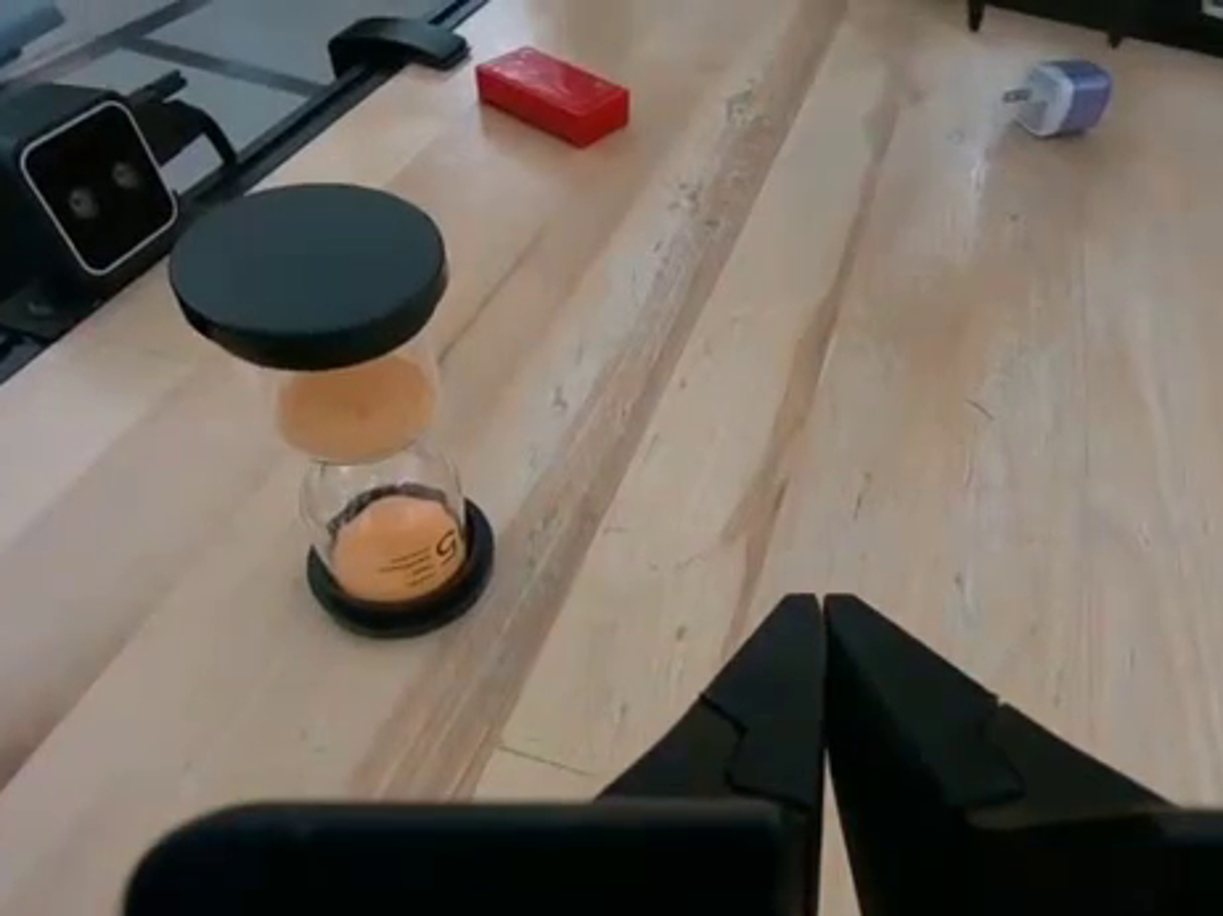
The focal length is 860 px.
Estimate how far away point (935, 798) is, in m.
0.061
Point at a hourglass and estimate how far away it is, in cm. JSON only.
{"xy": [374, 422], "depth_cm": 16.8}
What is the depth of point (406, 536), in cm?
20.2
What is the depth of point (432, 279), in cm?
15.5
